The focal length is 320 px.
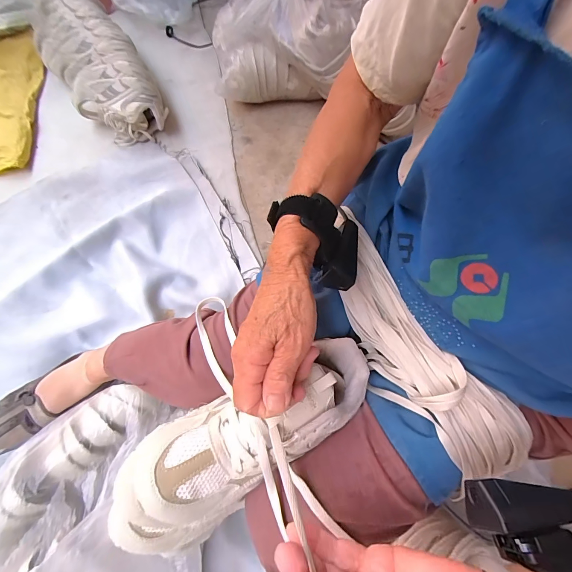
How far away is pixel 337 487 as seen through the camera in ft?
0.914

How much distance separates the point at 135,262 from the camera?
0.709m

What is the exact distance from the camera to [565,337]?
0.217m

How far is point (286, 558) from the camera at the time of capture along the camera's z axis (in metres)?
0.183

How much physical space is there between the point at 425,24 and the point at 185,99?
0.918m

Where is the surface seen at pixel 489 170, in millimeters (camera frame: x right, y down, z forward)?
(131, -75, 204)

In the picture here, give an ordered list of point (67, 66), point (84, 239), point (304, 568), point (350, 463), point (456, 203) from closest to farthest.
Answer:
point (304, 568) < point (456, 203) < point (350, 463) < point (84, 239) < point (67, 66)

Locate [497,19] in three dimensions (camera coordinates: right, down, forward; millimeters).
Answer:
(112, -141, 166)

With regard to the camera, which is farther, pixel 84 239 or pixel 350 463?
pixel 84 239

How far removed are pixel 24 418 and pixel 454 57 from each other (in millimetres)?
743

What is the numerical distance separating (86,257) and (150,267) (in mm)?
156

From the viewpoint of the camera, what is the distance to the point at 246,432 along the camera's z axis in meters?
0.277

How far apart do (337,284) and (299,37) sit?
27.77 inches

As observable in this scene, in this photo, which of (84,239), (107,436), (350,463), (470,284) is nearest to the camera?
(470,284)

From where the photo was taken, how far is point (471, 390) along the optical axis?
302mm

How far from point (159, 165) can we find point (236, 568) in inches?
34.89

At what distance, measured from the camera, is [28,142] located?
82.4 cm

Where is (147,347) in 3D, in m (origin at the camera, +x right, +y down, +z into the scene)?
(-0.180, 0.080, 0.407)

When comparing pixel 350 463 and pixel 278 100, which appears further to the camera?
pixel 278 100

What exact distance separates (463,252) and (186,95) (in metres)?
1.005

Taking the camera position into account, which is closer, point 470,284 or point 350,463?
point 470,284

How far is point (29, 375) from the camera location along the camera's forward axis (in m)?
0.620

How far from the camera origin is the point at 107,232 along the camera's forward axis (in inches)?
28.81
